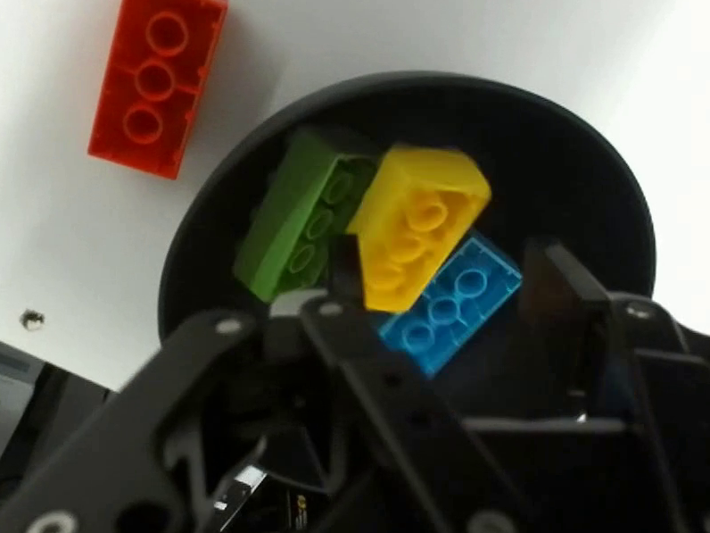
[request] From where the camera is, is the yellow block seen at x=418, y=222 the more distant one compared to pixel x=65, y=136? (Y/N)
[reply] N
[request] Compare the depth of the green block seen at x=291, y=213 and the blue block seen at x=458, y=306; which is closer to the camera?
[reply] green block
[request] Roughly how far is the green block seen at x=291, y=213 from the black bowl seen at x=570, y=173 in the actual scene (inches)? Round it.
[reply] 4
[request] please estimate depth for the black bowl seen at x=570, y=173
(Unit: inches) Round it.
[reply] 9
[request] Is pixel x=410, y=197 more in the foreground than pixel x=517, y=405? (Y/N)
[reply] Y
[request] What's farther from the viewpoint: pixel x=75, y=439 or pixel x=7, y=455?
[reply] pixel x=7, y=455
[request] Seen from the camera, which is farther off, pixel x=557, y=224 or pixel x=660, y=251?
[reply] pixel x=660, y=251
